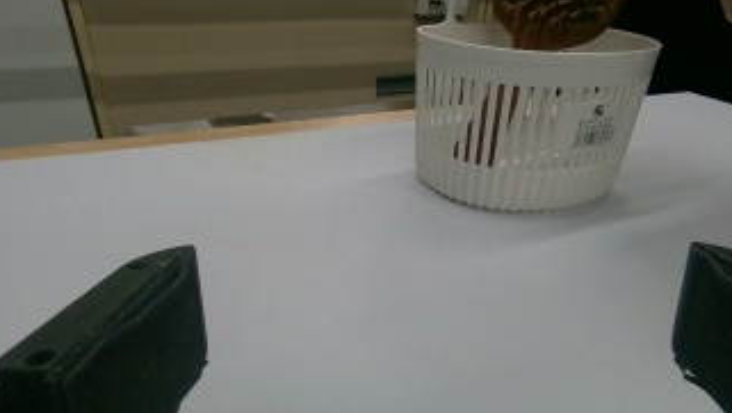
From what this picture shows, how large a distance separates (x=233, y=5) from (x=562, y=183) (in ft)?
4.022

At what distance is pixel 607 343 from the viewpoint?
210mm

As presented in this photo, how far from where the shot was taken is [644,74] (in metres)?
0.293

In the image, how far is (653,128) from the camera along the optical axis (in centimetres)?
49.0

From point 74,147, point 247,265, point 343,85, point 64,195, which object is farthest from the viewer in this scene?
point 343,85

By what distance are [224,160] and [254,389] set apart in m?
0.237

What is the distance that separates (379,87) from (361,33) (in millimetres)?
180

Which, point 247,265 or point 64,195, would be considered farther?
point 64,195

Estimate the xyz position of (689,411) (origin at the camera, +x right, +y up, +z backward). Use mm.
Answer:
(122, -77, -176)

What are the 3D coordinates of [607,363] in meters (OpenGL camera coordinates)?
(0.101, -0.066, -0.198)

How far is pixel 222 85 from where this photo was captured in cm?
141.3

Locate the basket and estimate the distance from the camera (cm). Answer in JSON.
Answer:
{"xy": [530, 119], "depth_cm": 28.5}

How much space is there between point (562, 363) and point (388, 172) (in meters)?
0.208

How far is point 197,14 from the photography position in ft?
4.263

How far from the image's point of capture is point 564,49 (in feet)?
1.092

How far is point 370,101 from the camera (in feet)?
5.323

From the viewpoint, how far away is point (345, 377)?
19.1 cm

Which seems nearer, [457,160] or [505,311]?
[505,311]
